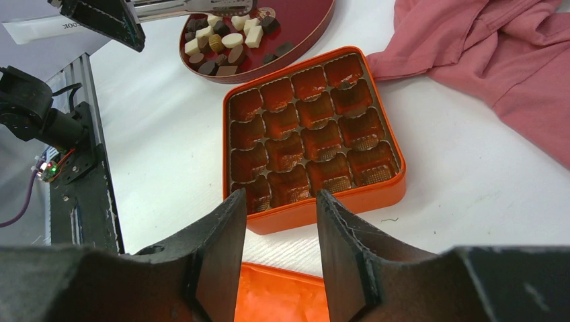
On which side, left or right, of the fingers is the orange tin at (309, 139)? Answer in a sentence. Compared with the jaws, the orange tin at (309, 139) is off to the right.
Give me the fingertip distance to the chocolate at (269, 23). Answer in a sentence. From the end effector fingertips to the chocolate at (269, 23) it is 0.415 m.
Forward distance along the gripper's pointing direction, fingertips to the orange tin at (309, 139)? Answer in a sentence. Looking down the gripper's axis, the fingertips are behind the orange tin at (309, 139) by 0.155 m.
